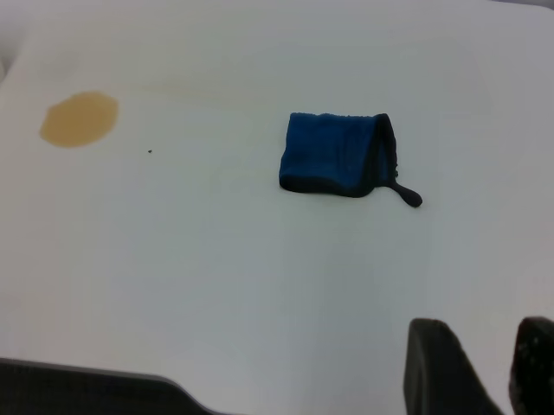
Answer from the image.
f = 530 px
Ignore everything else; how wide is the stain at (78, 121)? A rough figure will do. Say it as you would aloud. Nine centimetres
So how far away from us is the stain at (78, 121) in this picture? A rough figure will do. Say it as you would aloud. Sixty-one centimetres
